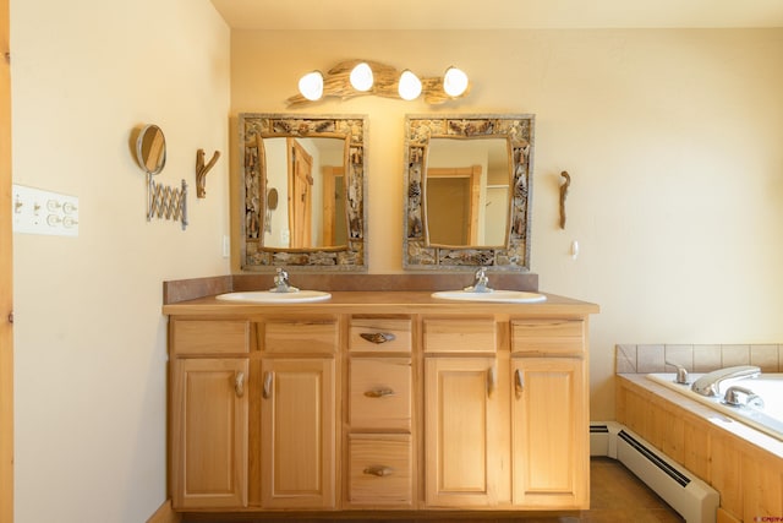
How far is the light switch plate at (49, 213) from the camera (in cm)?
101.3
